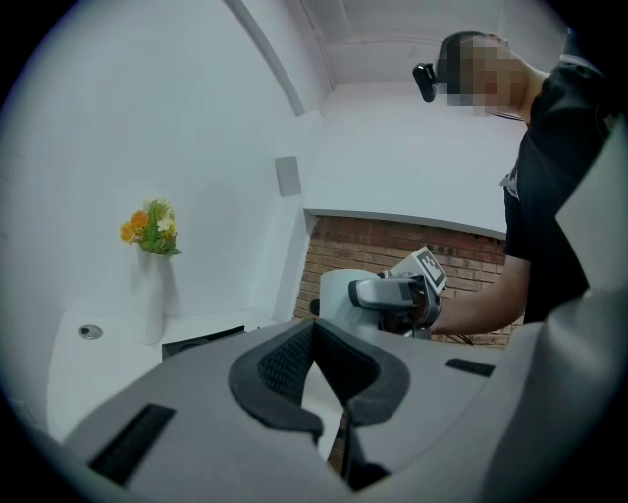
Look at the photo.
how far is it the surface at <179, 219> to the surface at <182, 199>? 0.066 meters
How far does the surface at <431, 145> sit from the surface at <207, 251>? 1.304 meters
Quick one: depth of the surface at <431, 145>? 0.646 meters
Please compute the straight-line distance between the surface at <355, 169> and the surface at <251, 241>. 0.697 meters
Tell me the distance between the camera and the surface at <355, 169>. 0.777 meters
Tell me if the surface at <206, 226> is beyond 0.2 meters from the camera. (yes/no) yes
